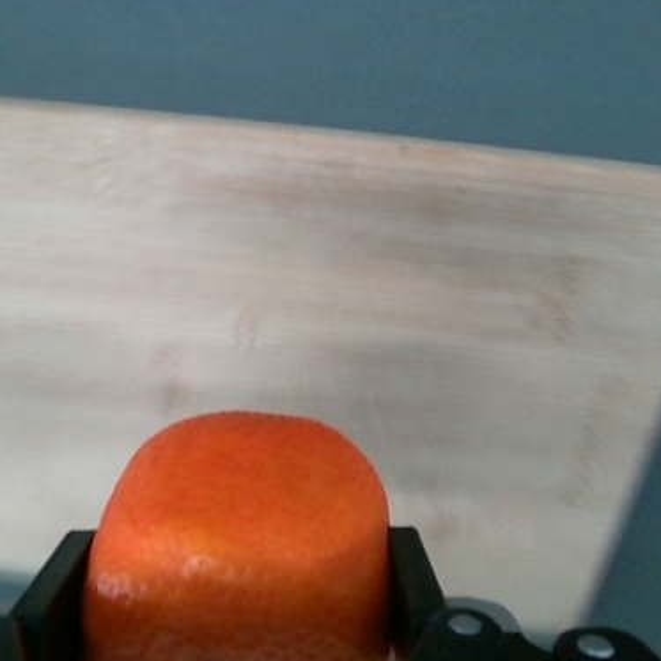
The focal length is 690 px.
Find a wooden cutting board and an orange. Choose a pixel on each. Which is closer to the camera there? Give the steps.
Wooden cutting board: at (484, 312), depth: about 27.7 cm
Orange: at (236, 614), depth: about 12.6 cm
Depths: 12.6 < 27.7
Closer: orange
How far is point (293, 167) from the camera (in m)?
0.257
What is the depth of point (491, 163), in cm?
25.3
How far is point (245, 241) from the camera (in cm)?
27.1
